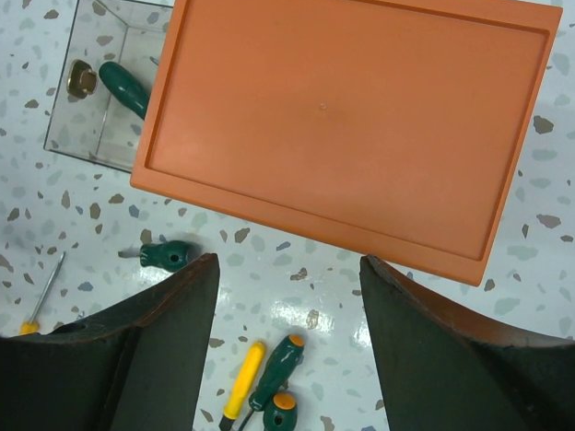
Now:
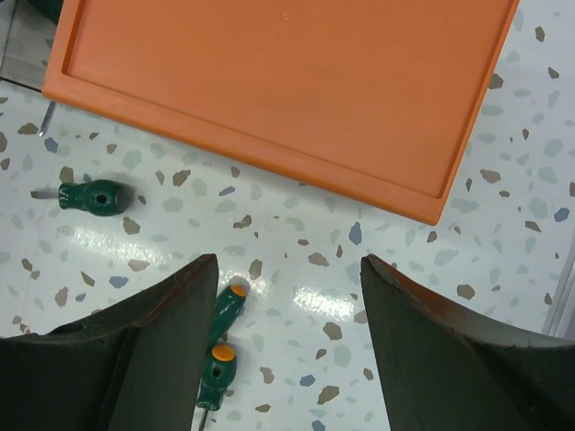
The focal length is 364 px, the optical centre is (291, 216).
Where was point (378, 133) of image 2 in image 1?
[415, 201]
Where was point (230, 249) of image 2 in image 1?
[288, 300]
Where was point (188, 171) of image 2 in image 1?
[248, 229]
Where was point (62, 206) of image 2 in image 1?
[142, 264]
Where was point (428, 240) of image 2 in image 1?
[486, 289]
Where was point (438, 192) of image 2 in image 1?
[478, 254]
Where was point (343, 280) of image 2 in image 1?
hidden
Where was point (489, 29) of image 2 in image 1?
[517, 99]
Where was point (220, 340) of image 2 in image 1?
[281, 388]
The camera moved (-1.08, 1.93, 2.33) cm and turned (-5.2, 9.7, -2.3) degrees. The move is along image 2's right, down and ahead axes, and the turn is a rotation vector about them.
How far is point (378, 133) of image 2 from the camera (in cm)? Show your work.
Same point in image 1: (415, 201)
Lens distortion: small
With the camera's turn undone = (415, 201) rotated by (5.2, -9.7, 2.3) degrees = (351, 173)
Disparity in y = 173 - 133 = 40 px
Pixels from centre = 173 - 216 = -43 px
Depth = (focal length * move down - pixels from centre * move ahead) / disparity = (364 * 1.93 - (-43) * 2.33) / 40 = (702.52 - (-100.19)) / 40 = 802.71 / 40 = 20.1 cm
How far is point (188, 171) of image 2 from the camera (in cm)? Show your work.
Same point in image 1: (248, 229)
Lens distortion: small
With the camera's turn undone = (248, 229) rotated by (5.2, -9.7, 2.3) degrees = (184, 193)
Disparity in y = 193 - 171 = 22 px
Pixels from centre = 193 - 216 = -23 px
Depth = (focal length * move down - pixels from centre * move ahead) / disparity = (364 * 1.93 - (-23) * 2.33) / 22 = (702.52 - (-53.59)) / 22 = 756.11 / 22 = 34.4 cm
